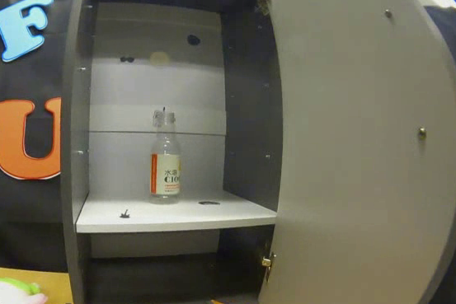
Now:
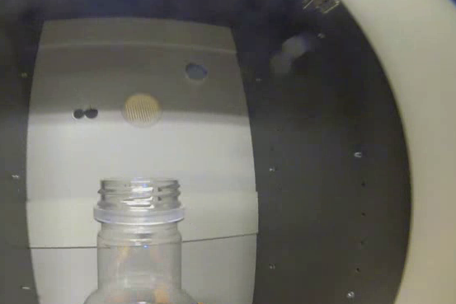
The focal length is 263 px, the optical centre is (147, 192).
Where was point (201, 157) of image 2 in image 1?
[193, 89]
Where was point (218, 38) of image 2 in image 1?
[211, 20]
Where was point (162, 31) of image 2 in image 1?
[175, 13]
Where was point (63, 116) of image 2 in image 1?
[114, 60]
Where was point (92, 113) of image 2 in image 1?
[131, 59]
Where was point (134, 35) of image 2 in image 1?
[157, 15]
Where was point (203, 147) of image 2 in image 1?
[194, 84]
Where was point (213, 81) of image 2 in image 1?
[204, 46]
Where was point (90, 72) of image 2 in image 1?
[129, 36]
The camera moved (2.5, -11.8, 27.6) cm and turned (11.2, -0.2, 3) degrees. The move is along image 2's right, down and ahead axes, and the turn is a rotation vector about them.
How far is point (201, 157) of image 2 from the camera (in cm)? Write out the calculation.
Same point in image 1: (193, 89)
Lens distortion: too large to triangulate
Estimated depth ≈ 38.3 cm
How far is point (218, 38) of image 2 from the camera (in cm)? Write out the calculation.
Same point in image 1: (211, 20)
Lens distortion: too large to triangulate
Estimated depth ≈ 40.3 cm
